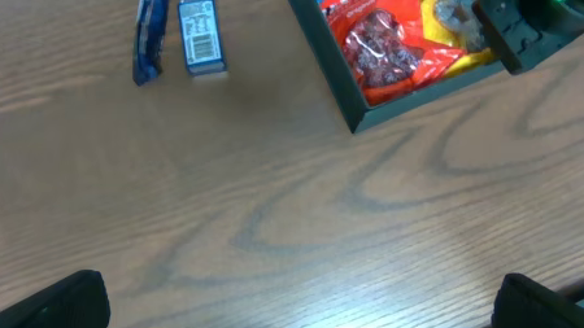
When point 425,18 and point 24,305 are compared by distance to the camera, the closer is point 24,305.
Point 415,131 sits 43.4 centimetres from the camera.
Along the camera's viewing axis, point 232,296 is 41.0 centimetres out.
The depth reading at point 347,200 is 42.3 centimetres.
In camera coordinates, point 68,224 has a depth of 42.4 centimetres.
